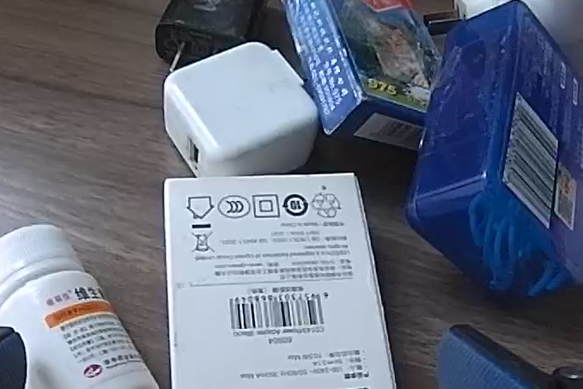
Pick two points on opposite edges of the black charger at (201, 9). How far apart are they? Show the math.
Physical span ≈ 3.5 cm
Edge pixels: (169, 2), (259, 23)
Span in pixels = √((259 − 169)² + (23 − 2)²) = 92 px
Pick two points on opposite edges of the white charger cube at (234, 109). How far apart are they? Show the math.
Physical span ≈ 5.0 cm
Edge pixels: (163, 112), (316, 106)
Span in pixels = √((316 − 163)² + (112 − 106)²) = 153 px
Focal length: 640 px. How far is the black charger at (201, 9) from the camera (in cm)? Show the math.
Depth = focal length × physical span ÷ span in pixels = 640 × 3.5 ÷ 92 = 24.3 cm
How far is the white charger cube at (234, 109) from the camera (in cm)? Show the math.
Depth = focal length × physical span ÷ span in pixels = 640 × 5.0 ÷ 153 = 20.9 cm
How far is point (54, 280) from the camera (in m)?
0.164
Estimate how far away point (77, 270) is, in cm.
17.2
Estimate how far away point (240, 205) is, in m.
0.182
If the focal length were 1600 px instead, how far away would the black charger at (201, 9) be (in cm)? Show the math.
Depth = focal length × physical span ÷ span in pixels = 1600 × 3.5 ÷ 92 = 60.9 cm
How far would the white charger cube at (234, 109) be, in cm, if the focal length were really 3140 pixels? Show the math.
Depth = focal length × physical span ÷ span in pixels = 3140 × 5.0 ÷ 153 = 102.6 cm
